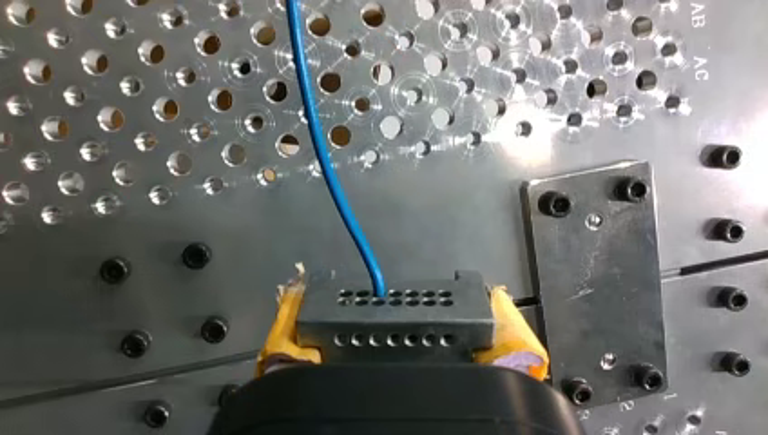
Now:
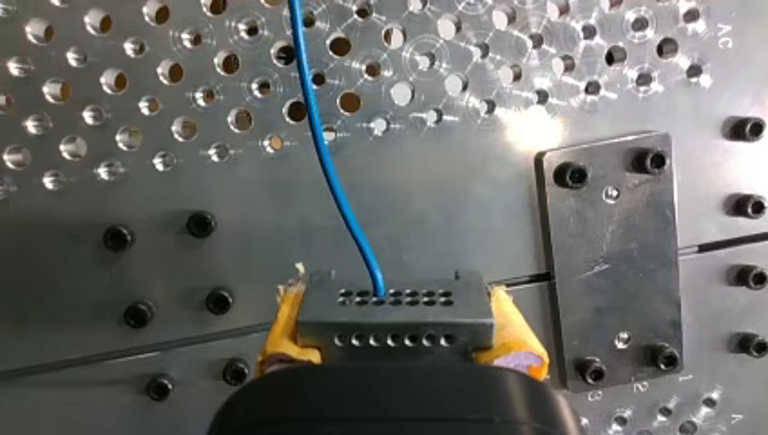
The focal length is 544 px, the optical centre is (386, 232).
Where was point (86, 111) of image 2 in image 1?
[83, 148]
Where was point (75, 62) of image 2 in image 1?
[72, 101]
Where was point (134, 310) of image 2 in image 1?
[131, 340]
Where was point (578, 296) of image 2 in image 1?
[564, 319]
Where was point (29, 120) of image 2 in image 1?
[28, 157]
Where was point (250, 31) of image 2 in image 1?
[243, 69]
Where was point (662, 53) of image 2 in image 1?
[641, 85]
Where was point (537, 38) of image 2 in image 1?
[520, 73]
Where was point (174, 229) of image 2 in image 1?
[170, 260]
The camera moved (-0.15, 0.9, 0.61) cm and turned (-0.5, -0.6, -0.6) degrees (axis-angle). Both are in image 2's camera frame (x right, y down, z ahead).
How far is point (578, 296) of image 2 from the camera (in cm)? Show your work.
In image 1: (564, 319)
Lens distortion: small
Without the rotation = (564, 319) rotated by (0.5, 0.6, 0.6) degrees = (569, 316)
Parallax in y = 316 - 296 = 20 px
Pixels from centre = 316 - 232 = 84 px
Depth = (focal length * move down - pixels from centre * move ahead) / parallax = (544 * 0.9 - 84 * 0.61) / 20 = (489.6 - 51.24) / 20 = 438.36 / 20 = 21.9 cm
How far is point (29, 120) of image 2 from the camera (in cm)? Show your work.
In image 1: (28, 157)
Lens distortion: small
Without the rotation = (28, 157) rotated by (0.5, 0.6, 0.6) degrees = (36, 149)
Parallax in y = 149 - 120 = 29 px
Pixels from centre = 149 - 232 = -83 px
Depth = (focal length * move down - pixels from centre * move ahead) / parallax = (544 * 0.9 - (-83) * 0.61) / 29 = (489.6 - (-50.63)) / 29 = 540.23 / 29 = 18.6 cm
